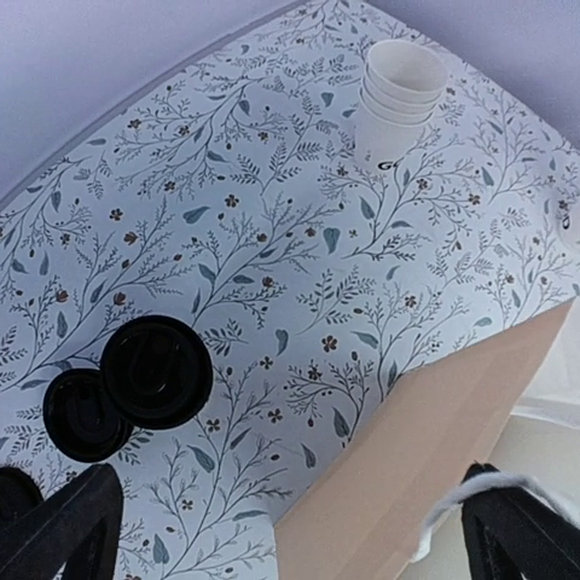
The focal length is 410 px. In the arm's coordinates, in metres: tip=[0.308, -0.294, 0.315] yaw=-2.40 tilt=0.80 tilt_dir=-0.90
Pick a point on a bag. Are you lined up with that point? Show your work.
Bag: pixel (442, 422)
Where the gripper would land if it went straight down: (267, 446)
Gap right in the image ≈ 0.096 m
Gap up in the image ≈ 0.018 m
Image right, in the arm's axes = (cos(yaw), sin(yaw)) = (cos(-2.40), sin(-2.40)) = (-0.737, -0.675)
Image up, in the arm's axes = (-sin(yaw), cos(yaw)) = (0.675, -0.737)
Move = gap right * image right + gap up * image up = 0.096 * (-0.737, -0.675) + 0.018 * (0.675, -0.737) = (-0.059, -0.078) m
Target = tip + move = (0.308, -0.294) + (-0.059, -0.078) = (0.249, -0.372) m
Length of the move = sqrt((-0.059)^2 + (-0.078)^2) = 0.098 m
Lined up (within 0.02 m)? 0.098 >= 0.02, so no
